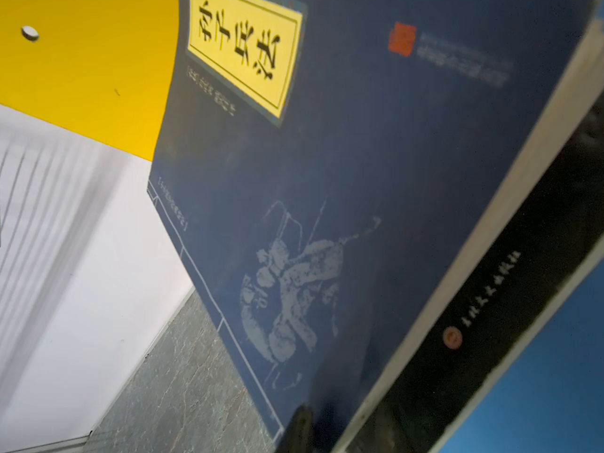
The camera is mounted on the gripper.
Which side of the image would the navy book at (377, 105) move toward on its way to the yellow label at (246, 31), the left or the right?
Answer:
left
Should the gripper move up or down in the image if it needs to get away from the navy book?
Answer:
down
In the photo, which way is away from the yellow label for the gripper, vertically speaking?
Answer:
down
